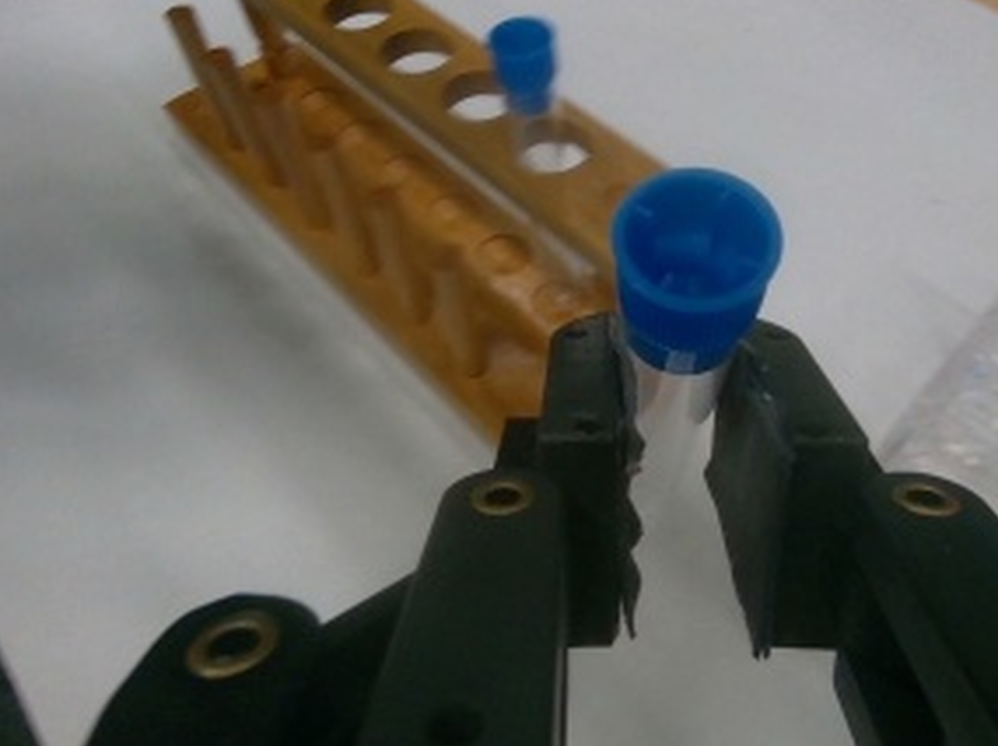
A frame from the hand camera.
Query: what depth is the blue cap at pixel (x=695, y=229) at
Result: 0.073 m
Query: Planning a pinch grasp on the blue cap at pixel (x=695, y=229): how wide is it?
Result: 0.014 m
